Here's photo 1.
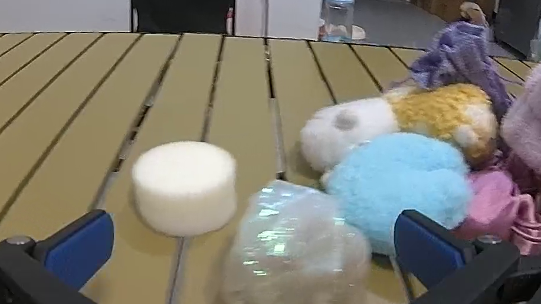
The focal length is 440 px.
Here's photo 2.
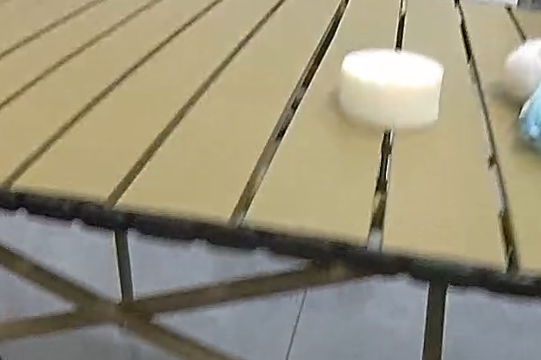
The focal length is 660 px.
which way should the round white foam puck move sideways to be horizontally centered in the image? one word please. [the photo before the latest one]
Right.

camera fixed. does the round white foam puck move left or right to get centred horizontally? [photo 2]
Left.

